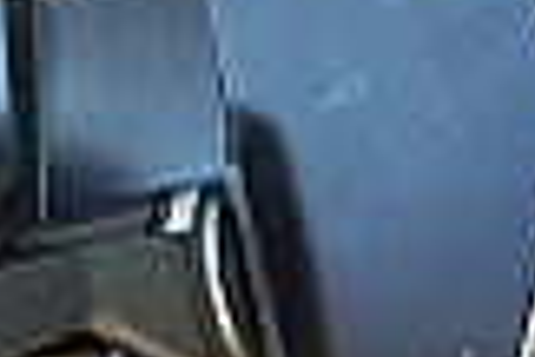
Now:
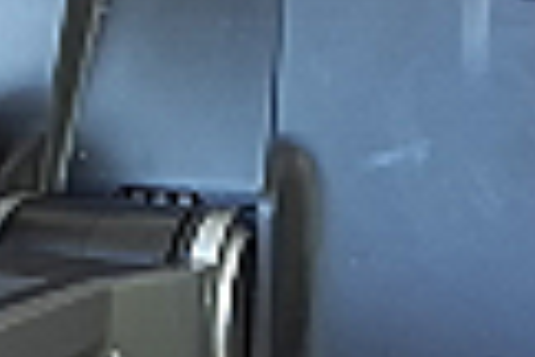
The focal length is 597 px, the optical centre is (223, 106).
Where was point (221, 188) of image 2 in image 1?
[194, 175]
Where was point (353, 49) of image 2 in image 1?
[276, 11]
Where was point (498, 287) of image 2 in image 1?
[469, 182]
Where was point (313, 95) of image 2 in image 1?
[252, 62]
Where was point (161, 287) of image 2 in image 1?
[137, 250]
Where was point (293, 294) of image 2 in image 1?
[284, 248]
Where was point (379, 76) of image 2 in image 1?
[306, 26]
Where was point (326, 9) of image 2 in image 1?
out of view
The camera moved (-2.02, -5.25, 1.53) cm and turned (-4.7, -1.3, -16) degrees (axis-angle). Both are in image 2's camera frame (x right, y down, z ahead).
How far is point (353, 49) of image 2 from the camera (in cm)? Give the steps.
Match in image 1: (276, 11)
Lens distortion: small
Without the rotation = (276, 11) rotated by (4.7, 1.3, 16) degrees = (322, -19)
Disparity in y = -19 - 49 = -68 px
Pixels from centre = -19 - 106 = -125 px
Depth = (focal length · move down - pixels from centre · move ahead) / disparity = (597 · (-5.25) - (-125) · 1.53) / (-68) = (-3134.25 - (-191.25)) / (-68) = -2943 / (-68) = 43.3 cm
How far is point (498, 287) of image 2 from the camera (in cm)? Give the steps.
Match in image 1: (469, 182)
Lens distortion: small
Without the rotation = (469, 182) rotated by (4.7, 1.3, 16) degrees = (458, 200)
Disparity in y = 200 - 287 = -87 px
Pixels from centre = 200 - 106 = 94 px
Depth = (focal length · move down - pixels from centre · move ahead) / disparity = (597 · (-5.25) - 94 · 1.53) / (-87) = (-3134.25 - 143.82) / (-87) = -3278.07 / (-87) = 37.7 cm
